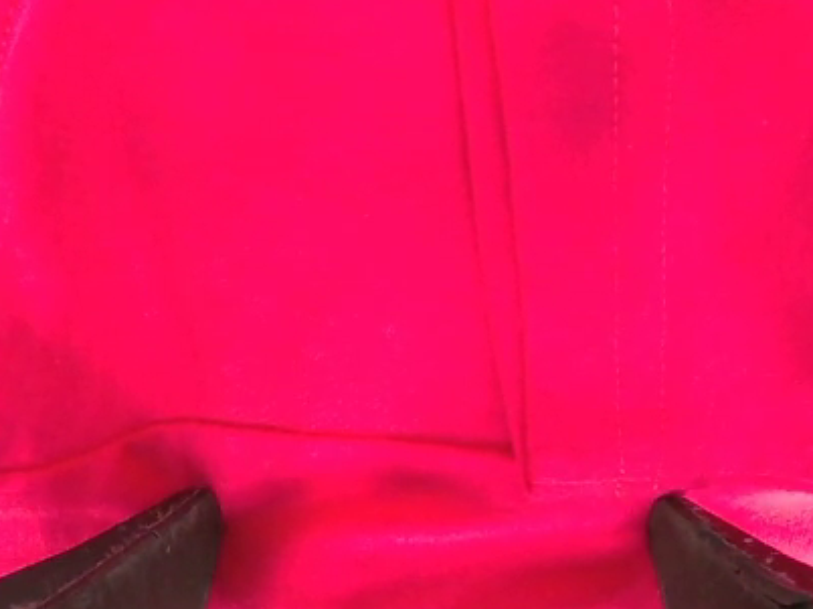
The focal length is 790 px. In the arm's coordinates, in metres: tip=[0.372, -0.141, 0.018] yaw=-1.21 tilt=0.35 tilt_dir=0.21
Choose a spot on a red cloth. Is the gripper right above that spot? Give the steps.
Red cloth: at (399, 227)
Going straight down, the gripper lands at: (431, 518)
Error right in the image: about -0.005 m
Error up in the image: about 0.055 m
Image right, in the arm's axes = (cos(yaw), sin(yaw)) = (cos(-1.21), sin(-1.21)) = (0.353, -0.936)
Image up, in the arm's axes = (-sin(yaw), cos(yaw)) = (0.936, 0.353)
Move = error right * image right + error up * image up = -0.005 * (0.353, -0.936) + 0.055 * (0.936, 0.353) = (0.050, 0.024) m
Goal = tip + move = (0.372, -0.141) + (0.050, 0.024) = (0.422, -0.117) m
Distance to move = sqrt(0.050^2 + 0.024^2) = 0.055 m
Lined up (within 0.02 m)? 0.055 >= 0.02, so no
